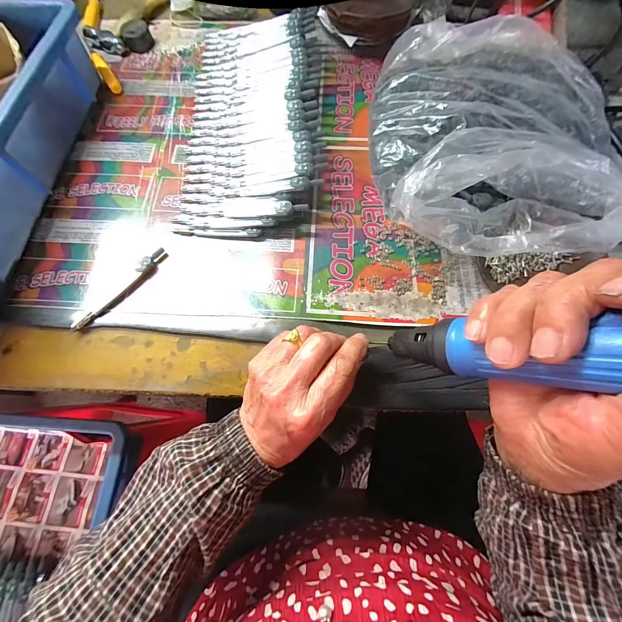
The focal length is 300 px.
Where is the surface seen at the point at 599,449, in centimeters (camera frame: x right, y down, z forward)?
(11.5, 5.5, 11.8)

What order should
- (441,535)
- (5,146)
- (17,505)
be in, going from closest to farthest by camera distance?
(5,146) < (441,535) < (17,505)

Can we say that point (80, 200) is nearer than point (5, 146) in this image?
No

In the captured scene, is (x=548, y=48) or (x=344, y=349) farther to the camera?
(x=548, y=48)

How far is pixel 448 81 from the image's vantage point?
313mm

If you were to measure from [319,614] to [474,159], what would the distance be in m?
0.382

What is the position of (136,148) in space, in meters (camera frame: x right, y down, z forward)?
(-0.211, -0.196, 0.359)

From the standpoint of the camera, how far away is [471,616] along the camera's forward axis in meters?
0.206

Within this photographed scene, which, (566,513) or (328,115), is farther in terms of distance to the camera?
(328,115)

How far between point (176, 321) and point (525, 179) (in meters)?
0.376

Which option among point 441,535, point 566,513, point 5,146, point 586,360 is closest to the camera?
point 586,360

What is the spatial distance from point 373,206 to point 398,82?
0.143 meters

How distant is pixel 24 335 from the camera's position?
0.924ft

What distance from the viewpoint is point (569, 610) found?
18.1cm

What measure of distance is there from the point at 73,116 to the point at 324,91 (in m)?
0.309

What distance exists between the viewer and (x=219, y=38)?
42.3cm

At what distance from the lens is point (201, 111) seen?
1.226ft

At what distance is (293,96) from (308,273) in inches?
8.00

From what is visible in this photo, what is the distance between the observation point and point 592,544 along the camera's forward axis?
158 millimetres

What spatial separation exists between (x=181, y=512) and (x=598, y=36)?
765 millimetres

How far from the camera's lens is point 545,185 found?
29.8 cm

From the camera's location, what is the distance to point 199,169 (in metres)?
0.340

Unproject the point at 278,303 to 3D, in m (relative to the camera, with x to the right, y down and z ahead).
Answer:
(-0.032, -0.007, 0.289)
